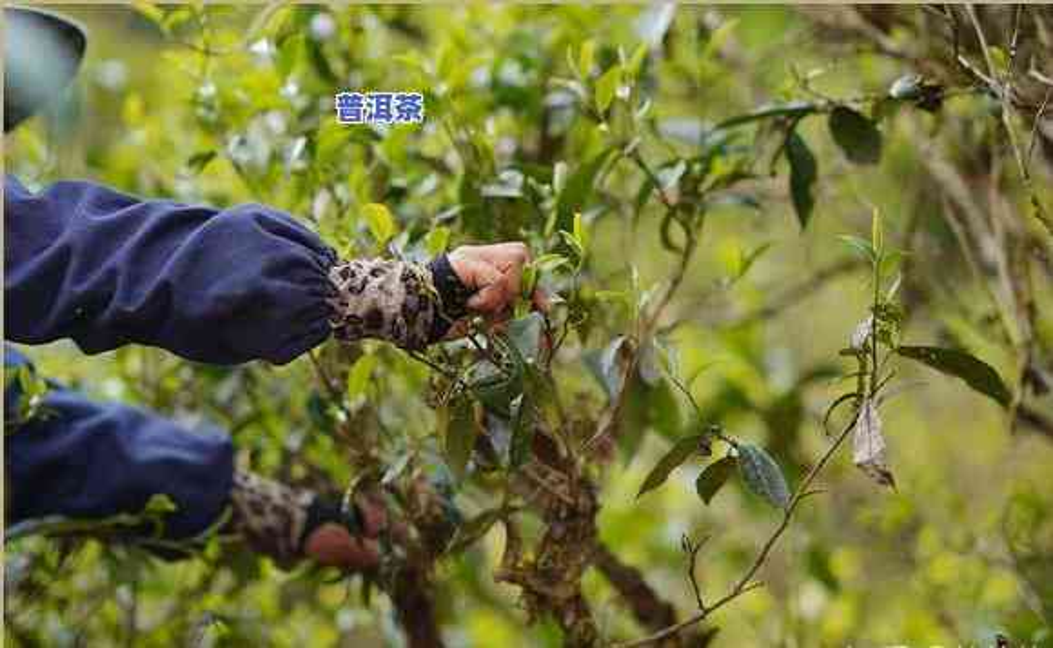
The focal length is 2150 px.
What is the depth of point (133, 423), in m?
2.136
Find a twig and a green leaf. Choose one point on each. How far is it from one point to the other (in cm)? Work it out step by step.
Twig: pixel (761, 554), depth: about 170.5 cm
Green leaf: pixel (963, 369), depth: about 169.5 cm
Offset across the image: about 21.5 cm
Depth offset = 170.5 - 169.5 = 1.0 cm
Distance = sqrt(offset across the image^2 + depth offset^2) = sqrt(21.5^2 + 1.0^2) = 21.5 cm
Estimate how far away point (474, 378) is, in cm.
168.1
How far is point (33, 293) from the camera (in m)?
1.631
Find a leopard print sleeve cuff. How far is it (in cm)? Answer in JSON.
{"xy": [396, 300], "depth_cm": 160.3}
